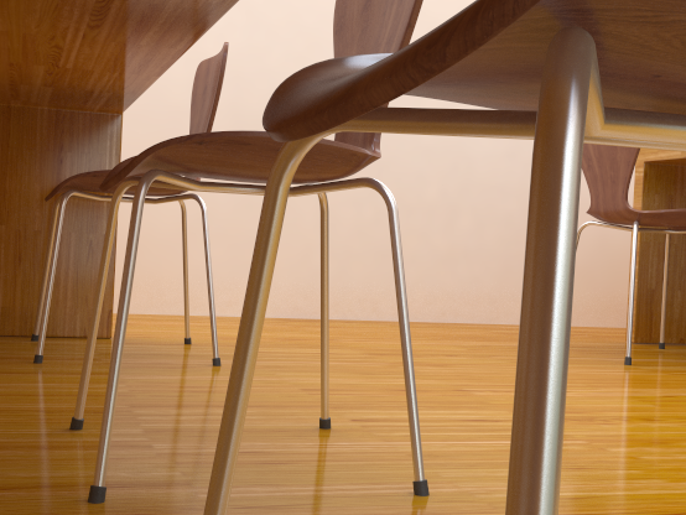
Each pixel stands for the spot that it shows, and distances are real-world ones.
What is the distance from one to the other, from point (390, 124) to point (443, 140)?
3.31m

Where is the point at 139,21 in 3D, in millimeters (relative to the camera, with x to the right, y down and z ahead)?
(-270, -313, 1462)

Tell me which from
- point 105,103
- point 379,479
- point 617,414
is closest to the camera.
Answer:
point 379,479

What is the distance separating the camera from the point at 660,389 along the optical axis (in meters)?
2.29

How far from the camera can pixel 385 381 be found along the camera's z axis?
2.19m

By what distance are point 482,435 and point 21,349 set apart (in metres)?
1.19

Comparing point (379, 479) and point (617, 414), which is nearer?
point (379, 479)

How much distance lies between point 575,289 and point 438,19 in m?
1.08

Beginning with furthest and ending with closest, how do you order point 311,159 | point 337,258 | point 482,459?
point 337,258 > point 482,459 > point 311,159

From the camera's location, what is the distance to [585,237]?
394 cm

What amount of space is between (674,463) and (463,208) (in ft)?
7.71

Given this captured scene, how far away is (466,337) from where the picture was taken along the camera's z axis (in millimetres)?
3278

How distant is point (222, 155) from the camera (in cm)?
122

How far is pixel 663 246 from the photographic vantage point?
3.37m

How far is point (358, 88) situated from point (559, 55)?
8cm

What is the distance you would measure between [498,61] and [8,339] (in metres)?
2.38

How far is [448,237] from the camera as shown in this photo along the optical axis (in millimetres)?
3793

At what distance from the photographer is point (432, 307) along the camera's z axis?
3786 mm

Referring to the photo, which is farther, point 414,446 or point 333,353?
point 333,353

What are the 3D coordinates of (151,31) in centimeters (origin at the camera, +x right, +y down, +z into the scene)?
(-27, -31, 153)

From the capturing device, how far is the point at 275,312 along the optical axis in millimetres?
3630

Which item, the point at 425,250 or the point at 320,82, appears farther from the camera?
the point at 425,250

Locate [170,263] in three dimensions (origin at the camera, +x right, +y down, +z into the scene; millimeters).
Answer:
(-552, 18, 3525)
